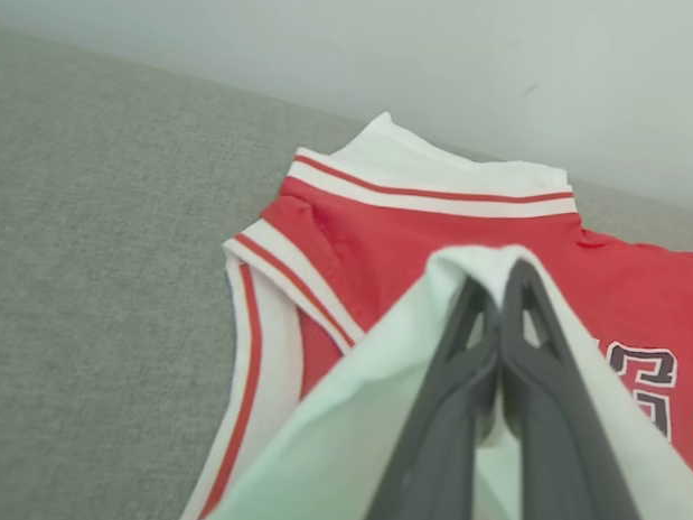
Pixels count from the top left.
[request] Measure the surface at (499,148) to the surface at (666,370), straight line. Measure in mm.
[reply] Around 346 mm.
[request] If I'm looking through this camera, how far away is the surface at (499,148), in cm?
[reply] I'd say 55.9 cm.
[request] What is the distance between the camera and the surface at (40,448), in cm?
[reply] I'd estimate 18.3 cm.
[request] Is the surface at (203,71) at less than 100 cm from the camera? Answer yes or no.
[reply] Yes
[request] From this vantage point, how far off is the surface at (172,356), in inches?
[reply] It's roughly 8.4 in from the lens.
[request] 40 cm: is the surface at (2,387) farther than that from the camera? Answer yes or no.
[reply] No
